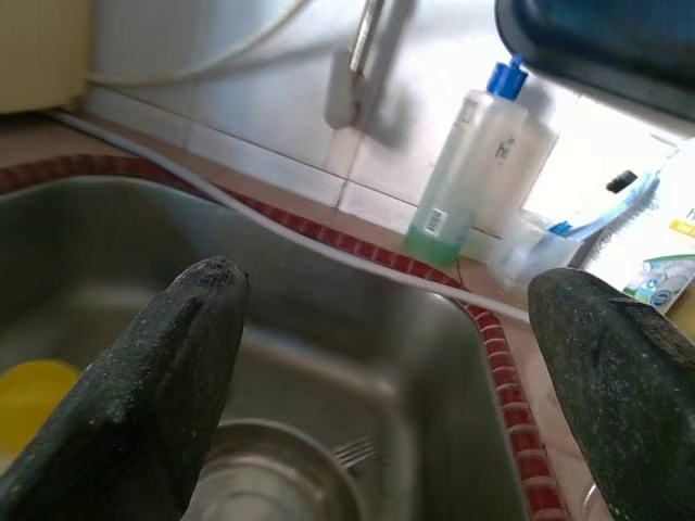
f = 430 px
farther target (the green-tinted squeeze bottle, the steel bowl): the green-tinted squeeze bottle
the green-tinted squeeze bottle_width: 5 cm
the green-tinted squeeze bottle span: 21 cm
